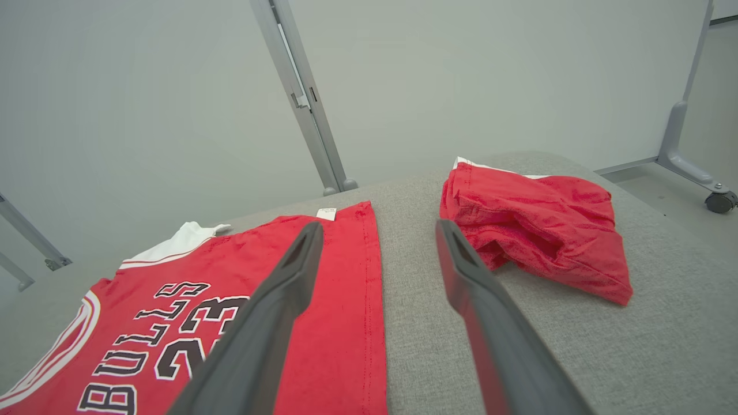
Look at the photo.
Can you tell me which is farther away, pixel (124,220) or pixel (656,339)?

Pixel (124,220)

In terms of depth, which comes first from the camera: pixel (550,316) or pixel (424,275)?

Pixel (550,316)

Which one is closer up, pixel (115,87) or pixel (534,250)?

Pixel (534,250)

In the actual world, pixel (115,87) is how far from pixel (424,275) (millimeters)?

Around 818 millimetres

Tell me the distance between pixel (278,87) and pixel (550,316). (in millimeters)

Around 664 millimetres

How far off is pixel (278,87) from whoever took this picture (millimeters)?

Around 651 millimetres

